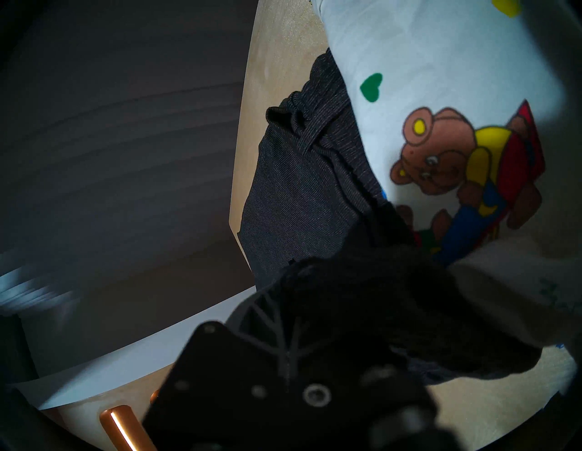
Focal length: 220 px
What's the 3D distance pixel (224,193) to pixel (274,308)? Tell me briefly. About 1.406 meters apart.
What's the 3D distance pixel (317,401) to pixel (299,145)? Tell me briefly. About 0.150 meters apart.
What's the 3D distance pixel (86,122) to pixel (94,272)? Tell me briefly. About 1.364 meters apart.
What's the depth of pixel (94,272) in this frame? Answer in a sentence. I'd say 1.462 meters.
Judging by depth only, is pixel (86,122) nearer to the viewer than pixel (299,145)? (yes/no) No
Would you say pixel (224,193) is behind pixel (317,401), depth-wise, from the camera's view? (yes/no) Yes
If you measured from the camera, would pixel (148,128) or pixel (274,308) be closer? Answer in a sentence. Pixel (274,308) is closest.
